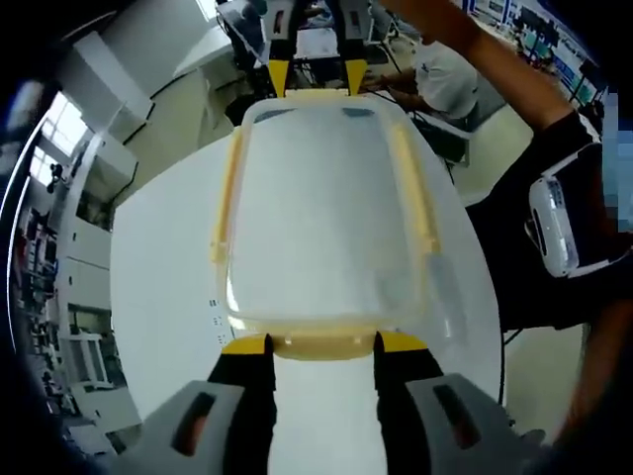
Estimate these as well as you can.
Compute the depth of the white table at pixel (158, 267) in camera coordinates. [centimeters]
45.2 centimeters.
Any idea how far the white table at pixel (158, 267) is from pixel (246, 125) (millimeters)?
523 millimeters.
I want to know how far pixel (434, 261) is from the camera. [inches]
14.3 inches.
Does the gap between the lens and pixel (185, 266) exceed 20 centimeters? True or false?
True.
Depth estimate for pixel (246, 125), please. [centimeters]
15.9 centimeters.
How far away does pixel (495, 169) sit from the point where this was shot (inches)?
43.7 inches.
